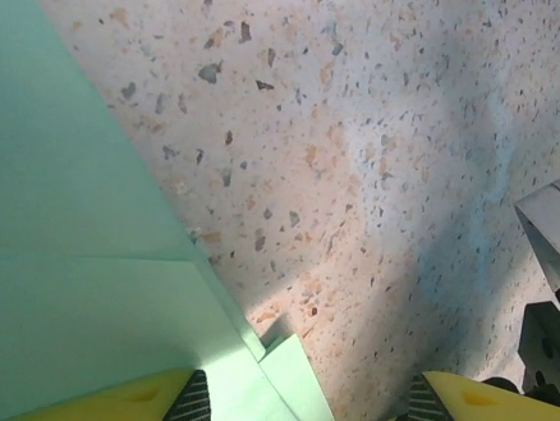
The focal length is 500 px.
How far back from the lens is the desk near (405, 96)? 12.3 centimetres
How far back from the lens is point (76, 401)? 7.7 centimetres
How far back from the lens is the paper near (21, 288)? 7.1 centimetres
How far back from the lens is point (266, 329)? 10.9 centimetres
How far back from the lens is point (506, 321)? 21.3 centimetres
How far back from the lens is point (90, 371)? 8.2 centimetres
